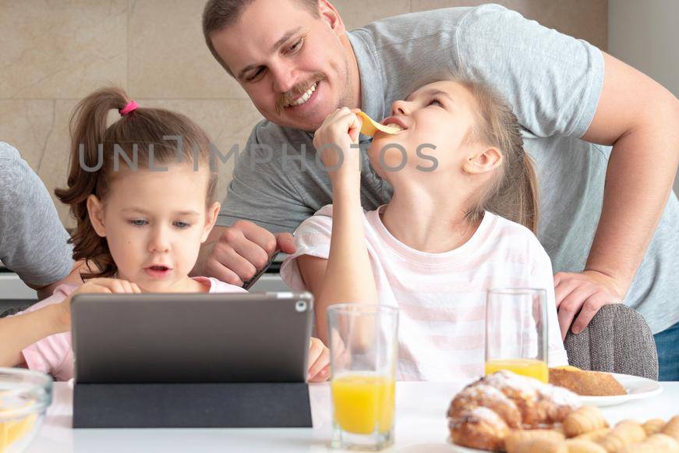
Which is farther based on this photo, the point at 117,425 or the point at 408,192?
the point at 408,192

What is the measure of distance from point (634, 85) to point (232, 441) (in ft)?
3.85

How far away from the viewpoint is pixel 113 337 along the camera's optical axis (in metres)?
1.09

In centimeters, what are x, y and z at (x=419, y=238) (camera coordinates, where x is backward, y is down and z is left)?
(-175, 2, -12)

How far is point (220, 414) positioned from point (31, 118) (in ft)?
6.92

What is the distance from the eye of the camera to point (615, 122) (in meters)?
1.95

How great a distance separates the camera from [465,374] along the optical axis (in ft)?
5.45

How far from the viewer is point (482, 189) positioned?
1.79 meters

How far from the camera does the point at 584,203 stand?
2.04 meters

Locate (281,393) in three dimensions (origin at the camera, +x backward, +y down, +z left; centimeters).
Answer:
(-114, 16, 6)

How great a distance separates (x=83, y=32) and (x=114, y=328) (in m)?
2.11

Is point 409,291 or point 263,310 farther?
point 409,291

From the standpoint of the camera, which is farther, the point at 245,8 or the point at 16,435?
the point at 245,8

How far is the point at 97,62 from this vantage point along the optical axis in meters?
3.05

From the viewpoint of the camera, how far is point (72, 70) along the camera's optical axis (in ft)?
9.99

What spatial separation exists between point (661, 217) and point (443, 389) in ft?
2.90

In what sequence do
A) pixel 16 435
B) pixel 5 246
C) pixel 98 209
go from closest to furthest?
pixel 16 435, pixel 98 209, pixel 5 246

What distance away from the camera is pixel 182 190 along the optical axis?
154 centimetres

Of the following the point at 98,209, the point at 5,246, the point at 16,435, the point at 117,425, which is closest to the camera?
the point at 16,435

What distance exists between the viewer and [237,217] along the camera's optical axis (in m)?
2.10

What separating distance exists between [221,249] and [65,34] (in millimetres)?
1483

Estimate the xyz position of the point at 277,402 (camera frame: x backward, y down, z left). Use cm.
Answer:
(-113, 17, 6)

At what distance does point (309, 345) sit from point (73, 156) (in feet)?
2.08
